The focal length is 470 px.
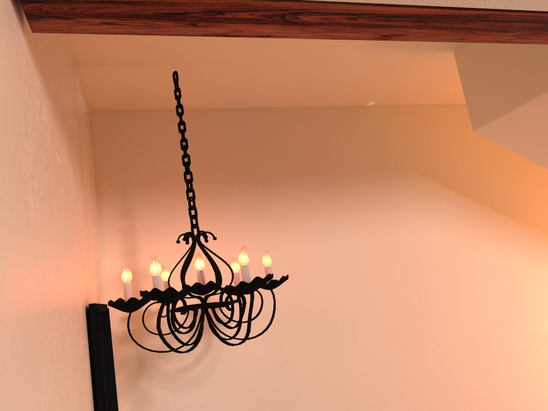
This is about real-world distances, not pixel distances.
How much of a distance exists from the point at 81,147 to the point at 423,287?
65.8 inches

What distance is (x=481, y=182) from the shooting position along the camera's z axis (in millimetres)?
2558

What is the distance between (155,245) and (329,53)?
1081mm

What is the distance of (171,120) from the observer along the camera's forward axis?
220 centimetres

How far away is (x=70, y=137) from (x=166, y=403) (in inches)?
45.5

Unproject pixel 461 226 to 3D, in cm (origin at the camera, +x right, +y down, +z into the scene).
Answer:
(97, 1, 247)

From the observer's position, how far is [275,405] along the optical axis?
2075 millimetres

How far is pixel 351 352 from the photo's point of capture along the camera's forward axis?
7.21 feet

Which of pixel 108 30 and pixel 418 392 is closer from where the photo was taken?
pixel 108 30

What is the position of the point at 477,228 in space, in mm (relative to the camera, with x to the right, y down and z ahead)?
(1066, 20, 2490)

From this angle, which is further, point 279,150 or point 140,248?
point 279,150

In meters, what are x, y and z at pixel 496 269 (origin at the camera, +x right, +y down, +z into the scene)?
(1.16, 0.24, 2.47)

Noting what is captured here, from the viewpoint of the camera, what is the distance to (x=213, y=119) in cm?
226

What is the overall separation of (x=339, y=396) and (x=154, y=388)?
2.68ft

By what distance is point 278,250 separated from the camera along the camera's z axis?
219 centimetres

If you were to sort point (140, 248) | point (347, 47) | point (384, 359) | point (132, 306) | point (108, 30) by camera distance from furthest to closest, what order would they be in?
point (384, 359), point (140, 248), point (347, 47), point (132, 306), point (108, 30)

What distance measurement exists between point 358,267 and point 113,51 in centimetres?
141

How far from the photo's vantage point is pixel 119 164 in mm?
2094

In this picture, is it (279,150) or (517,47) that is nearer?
(517,47)

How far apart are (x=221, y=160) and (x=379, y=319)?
41.7 inches

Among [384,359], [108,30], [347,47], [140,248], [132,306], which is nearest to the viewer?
[108,30]

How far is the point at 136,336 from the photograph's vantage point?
1973 millimetres

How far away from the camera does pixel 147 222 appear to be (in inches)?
81.4
